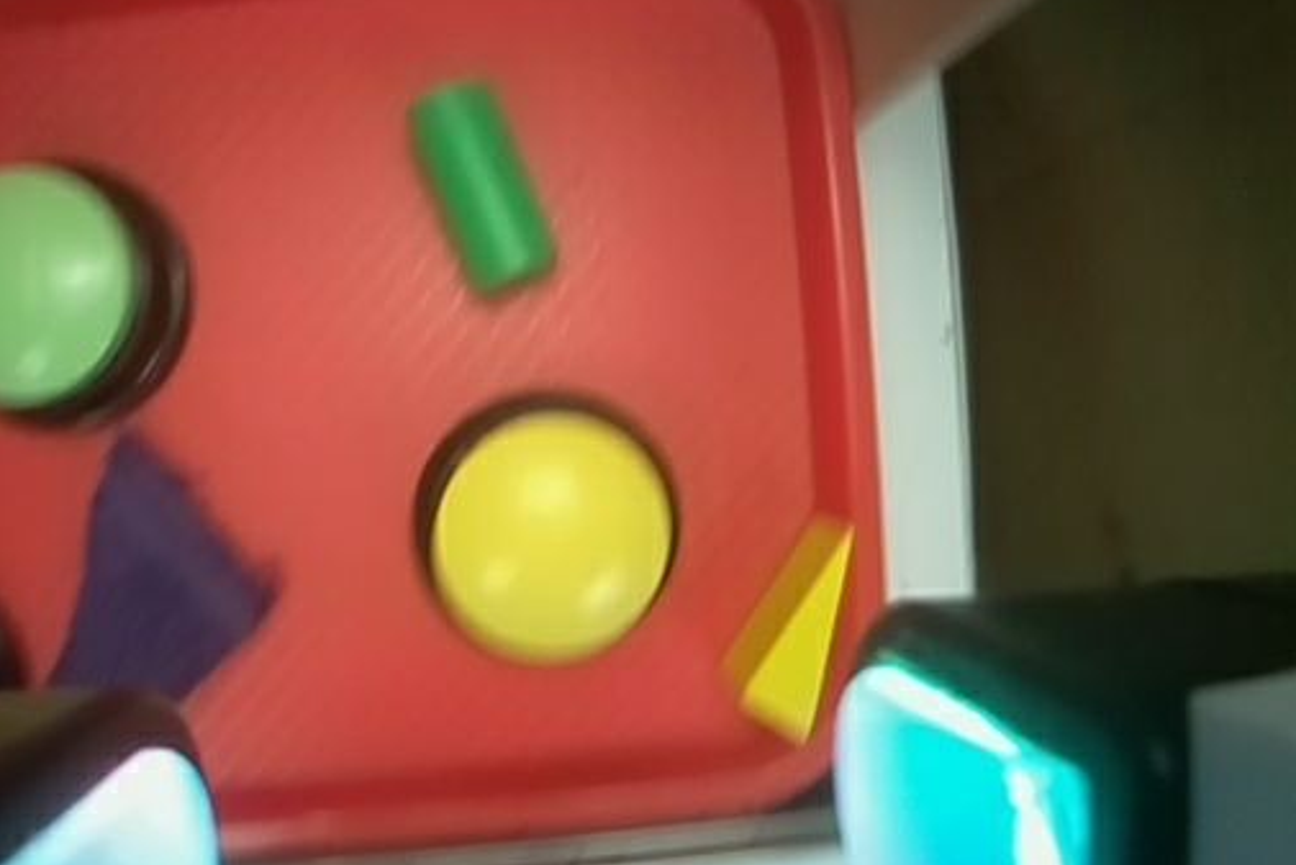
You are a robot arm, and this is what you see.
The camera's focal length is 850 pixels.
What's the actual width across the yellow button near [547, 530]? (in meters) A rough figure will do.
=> roughly 0.08 meters
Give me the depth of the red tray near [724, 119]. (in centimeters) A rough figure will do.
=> roughly 28 centimeters
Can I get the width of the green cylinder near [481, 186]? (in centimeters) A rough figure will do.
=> roughly 3 centimeters
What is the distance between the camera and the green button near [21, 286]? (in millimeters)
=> roughly 245 millimeters
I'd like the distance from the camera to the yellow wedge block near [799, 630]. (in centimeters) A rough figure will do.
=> roughly 26 centimeters
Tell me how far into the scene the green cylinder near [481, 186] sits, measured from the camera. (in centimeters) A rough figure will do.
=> roughly 25 centimeters
